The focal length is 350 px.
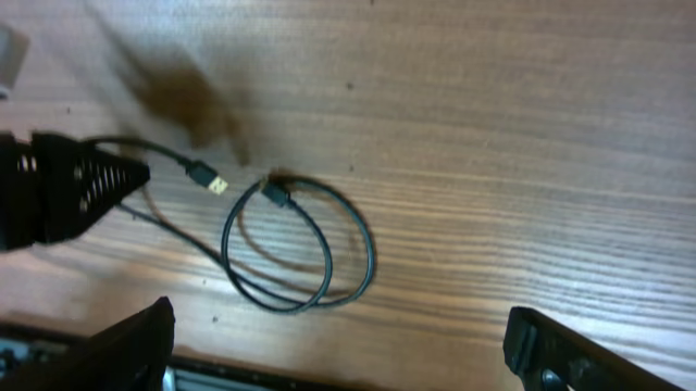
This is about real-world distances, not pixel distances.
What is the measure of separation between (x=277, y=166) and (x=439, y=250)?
0.486 feet

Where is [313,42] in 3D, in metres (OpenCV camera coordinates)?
(-0.022, -0.108, 0.251)

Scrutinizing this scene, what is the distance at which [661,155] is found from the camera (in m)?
0.232

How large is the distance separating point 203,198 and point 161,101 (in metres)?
0.087

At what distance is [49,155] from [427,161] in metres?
0.239

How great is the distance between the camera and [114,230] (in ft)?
1.134

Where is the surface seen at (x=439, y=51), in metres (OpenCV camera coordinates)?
(0.064, -0.097, 0.238)

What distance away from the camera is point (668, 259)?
9.96 inches

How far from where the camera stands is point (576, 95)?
23.0 cm

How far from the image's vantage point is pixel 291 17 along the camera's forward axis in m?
0.249

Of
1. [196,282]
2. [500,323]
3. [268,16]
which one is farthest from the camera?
[196,282]

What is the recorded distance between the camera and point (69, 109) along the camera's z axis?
30.9cm

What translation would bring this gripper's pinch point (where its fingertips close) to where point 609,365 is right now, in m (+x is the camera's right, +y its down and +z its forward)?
(0.048, -0.004, -0.032)

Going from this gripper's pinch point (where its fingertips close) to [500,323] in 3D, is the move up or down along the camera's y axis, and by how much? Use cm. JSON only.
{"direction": "down", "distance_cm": 7.4}

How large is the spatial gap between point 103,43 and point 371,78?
0.220 meters

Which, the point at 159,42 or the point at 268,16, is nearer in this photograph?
the point at 268,16

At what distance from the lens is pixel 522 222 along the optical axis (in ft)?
0.869

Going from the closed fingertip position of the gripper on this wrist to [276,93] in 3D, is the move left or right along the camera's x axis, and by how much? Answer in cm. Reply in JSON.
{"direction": "left", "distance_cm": 5.1}

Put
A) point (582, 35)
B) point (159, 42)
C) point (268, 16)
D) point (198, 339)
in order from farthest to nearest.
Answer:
1. point (198, 339)
2. point (159, 42)
3. point (268, 16)
4. point (582, 35)

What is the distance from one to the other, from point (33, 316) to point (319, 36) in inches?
18.39

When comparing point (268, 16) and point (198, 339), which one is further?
point (198, 339)

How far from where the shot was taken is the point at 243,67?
0.267 metres

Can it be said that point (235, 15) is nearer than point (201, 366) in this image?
Yes

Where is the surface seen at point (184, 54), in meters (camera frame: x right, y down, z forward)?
(-0.125, -0.109, 0.272)

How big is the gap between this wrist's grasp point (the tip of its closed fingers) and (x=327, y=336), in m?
0.264

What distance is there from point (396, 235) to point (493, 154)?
0.096m

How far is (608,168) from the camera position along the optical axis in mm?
241
